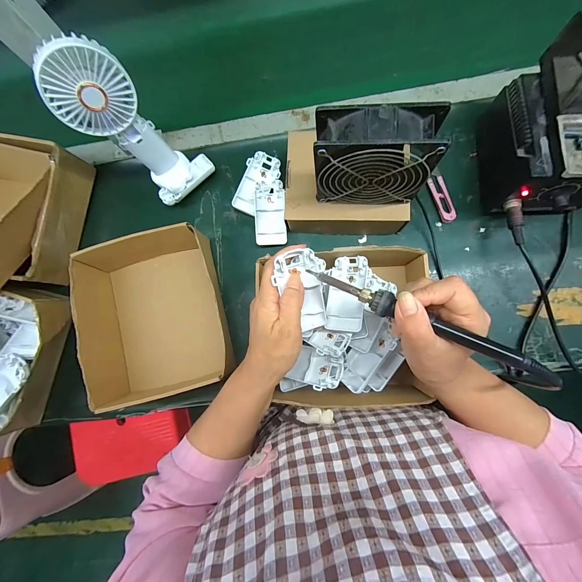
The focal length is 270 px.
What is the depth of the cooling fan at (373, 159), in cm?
29.9
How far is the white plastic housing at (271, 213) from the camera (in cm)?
41.0
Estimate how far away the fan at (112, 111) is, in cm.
34.7
